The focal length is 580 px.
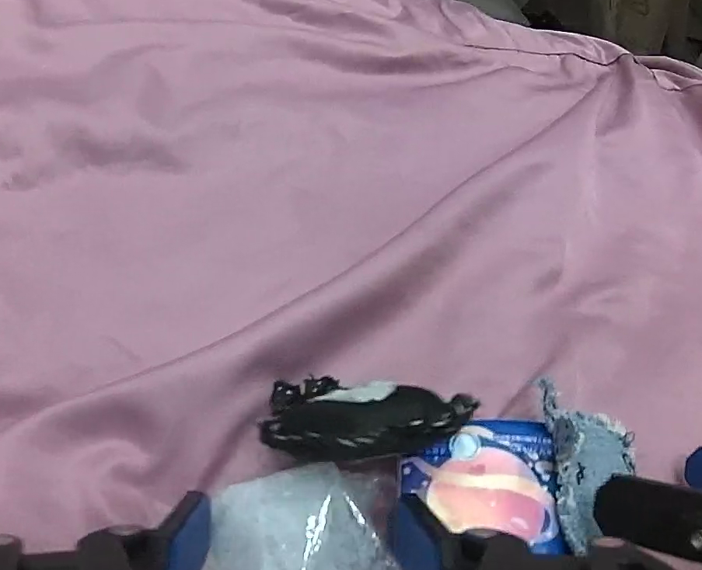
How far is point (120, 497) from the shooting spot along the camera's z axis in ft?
0.539

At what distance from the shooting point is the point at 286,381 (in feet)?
0.645

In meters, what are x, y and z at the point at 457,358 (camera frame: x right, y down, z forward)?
(0.040, 0.027, 0.216)

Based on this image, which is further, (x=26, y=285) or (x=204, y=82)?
(x=204, y=82)

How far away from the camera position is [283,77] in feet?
0.940

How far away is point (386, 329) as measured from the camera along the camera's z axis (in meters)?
0.218

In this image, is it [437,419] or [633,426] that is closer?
[437,419]

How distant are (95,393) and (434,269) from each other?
13.8cm

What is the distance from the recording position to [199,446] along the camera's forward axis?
0.177 meters

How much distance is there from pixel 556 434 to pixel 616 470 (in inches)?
1.15

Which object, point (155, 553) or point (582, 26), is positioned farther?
point (582, 26)

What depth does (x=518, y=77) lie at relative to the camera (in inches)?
12.86

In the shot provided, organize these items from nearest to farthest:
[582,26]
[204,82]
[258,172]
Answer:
[258,172] → [204,82] → [582,26]

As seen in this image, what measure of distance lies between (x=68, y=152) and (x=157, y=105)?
0.048m

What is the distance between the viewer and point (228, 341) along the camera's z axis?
0.638 ft

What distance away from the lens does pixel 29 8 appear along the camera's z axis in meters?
0.302

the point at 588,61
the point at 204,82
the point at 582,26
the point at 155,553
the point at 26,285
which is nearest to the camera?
the point at 155,553

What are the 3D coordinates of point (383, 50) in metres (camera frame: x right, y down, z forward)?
(0.020, -0.133, 0.310)

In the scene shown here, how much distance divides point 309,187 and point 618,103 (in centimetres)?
21.9

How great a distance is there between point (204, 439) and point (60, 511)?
54mm

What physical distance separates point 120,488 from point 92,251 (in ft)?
0.321

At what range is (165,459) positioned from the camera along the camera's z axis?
173 mm

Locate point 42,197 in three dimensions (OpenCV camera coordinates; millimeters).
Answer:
(-132, -42, 225)
